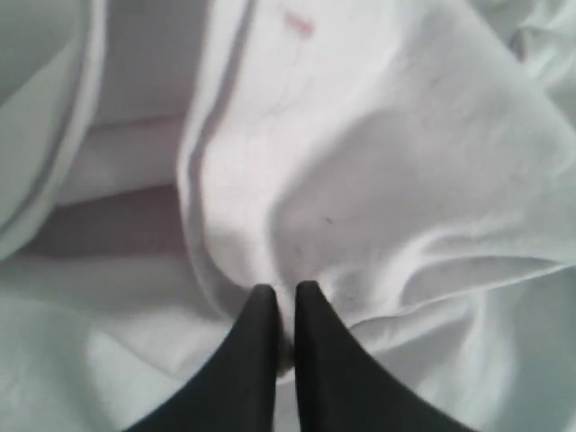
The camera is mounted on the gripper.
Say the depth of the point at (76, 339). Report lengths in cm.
15.0
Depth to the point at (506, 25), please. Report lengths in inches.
5.8
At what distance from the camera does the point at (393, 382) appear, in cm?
7.3
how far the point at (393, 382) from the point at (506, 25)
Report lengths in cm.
12.7
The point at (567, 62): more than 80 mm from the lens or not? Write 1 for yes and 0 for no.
1
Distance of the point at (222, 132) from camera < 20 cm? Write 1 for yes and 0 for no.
1
